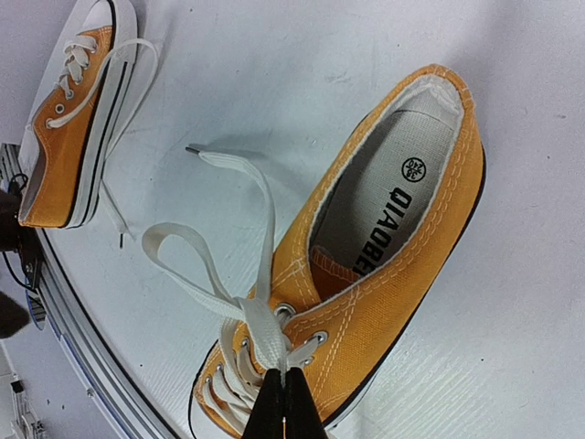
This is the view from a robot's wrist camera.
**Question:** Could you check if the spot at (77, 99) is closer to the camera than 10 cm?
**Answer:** no

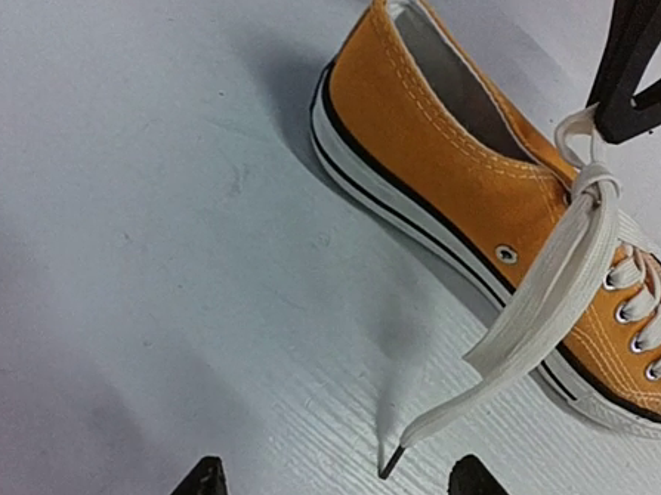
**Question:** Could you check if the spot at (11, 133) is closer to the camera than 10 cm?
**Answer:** no

